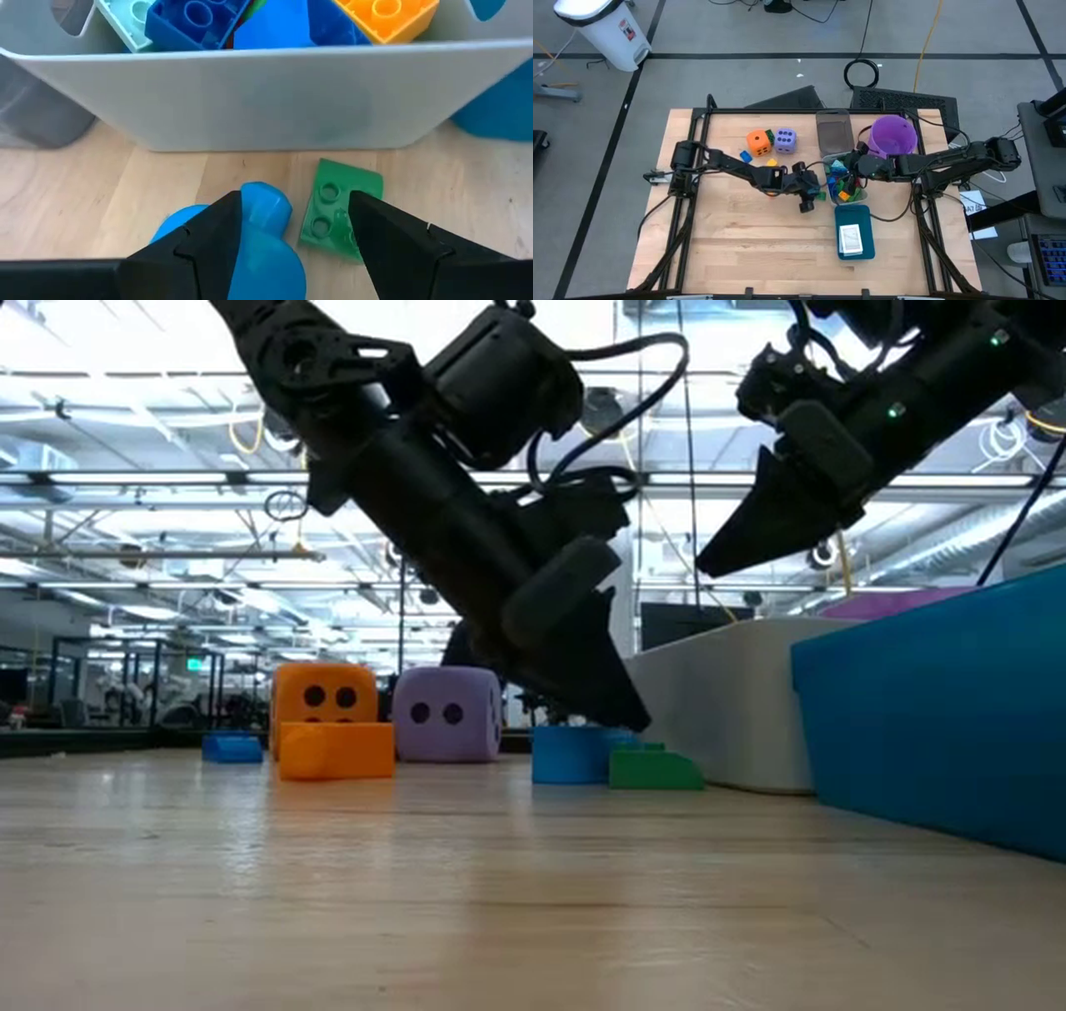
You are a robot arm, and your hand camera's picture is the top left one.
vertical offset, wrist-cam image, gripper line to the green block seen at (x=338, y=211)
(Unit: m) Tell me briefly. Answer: 0.009 m down relative to the gripper axis.
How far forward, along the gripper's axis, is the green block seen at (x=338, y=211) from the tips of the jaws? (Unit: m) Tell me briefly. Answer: 0.005 m in the pointing direction.
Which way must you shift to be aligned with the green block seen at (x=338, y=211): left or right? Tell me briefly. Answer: Should be right.
